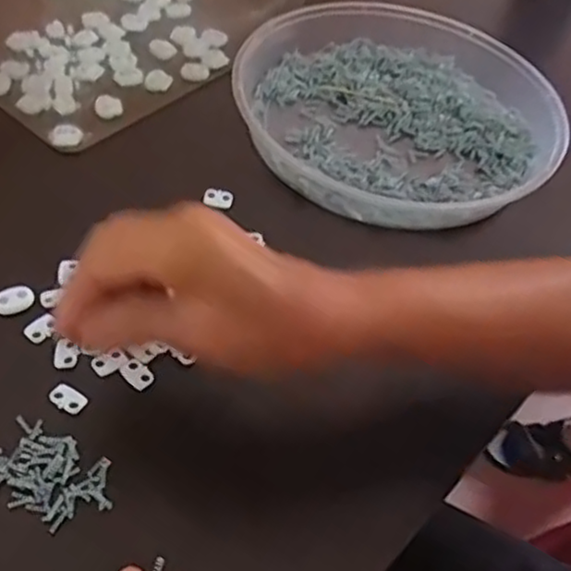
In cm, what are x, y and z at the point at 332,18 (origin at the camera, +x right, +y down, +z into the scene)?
(3.7, -22.0, 58.0)

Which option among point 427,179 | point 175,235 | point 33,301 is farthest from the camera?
point 427,179

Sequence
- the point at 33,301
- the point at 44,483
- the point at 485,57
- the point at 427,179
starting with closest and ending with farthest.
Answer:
the point at 44,483
the point at 33,301
the point at 427,179
the point at 485,57

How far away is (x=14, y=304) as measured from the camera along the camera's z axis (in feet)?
1.235

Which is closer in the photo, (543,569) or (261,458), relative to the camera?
(261,458)

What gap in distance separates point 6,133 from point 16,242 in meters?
0.107

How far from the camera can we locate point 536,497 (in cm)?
118.1

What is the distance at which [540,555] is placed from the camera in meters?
0.556

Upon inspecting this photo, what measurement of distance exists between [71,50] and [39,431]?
1.109ft

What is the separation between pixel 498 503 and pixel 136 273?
107.9 cm

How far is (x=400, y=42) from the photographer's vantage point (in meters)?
0.591

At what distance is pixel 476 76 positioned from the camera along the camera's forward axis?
581mm

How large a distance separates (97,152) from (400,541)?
316 millimetres

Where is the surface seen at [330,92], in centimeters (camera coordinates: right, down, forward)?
(3.4, -15.1, 54.9)

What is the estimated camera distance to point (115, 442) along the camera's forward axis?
383mm

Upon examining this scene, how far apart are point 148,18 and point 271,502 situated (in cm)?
41.8

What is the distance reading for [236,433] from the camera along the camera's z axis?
1.322 feet

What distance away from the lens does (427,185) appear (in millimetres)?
491

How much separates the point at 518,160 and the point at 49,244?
33.2 centimetres

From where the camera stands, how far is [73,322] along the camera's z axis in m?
0.283

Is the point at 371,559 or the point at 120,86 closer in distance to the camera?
the point at 371,559

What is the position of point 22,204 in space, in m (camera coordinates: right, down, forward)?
(-0.172, -0.053, 0.436)

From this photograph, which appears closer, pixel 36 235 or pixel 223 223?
pixel 223 223
